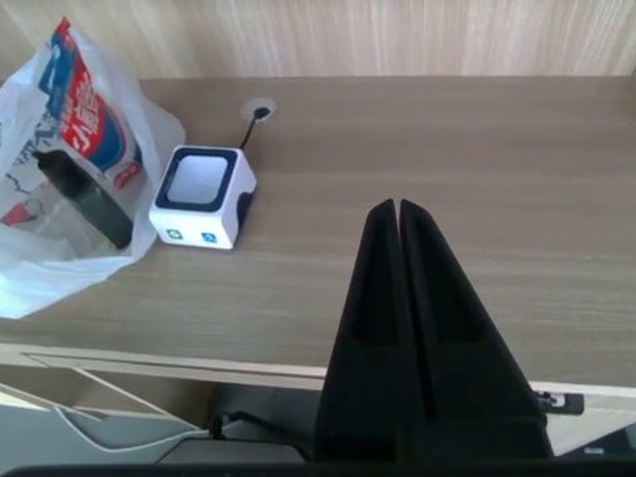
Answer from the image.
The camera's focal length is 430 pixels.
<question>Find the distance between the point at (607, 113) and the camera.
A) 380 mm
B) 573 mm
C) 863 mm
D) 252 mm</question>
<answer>B</answer>
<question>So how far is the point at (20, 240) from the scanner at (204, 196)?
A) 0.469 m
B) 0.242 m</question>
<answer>B</answer>
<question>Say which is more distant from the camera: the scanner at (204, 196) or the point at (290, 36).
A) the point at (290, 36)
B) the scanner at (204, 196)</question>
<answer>A</answer>
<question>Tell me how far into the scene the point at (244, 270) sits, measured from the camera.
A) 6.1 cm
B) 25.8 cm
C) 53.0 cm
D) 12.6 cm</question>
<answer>C</answer>
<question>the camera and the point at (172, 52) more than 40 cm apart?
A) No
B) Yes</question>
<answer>B</answer>
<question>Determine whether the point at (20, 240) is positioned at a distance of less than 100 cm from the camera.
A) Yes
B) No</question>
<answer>A</answer>
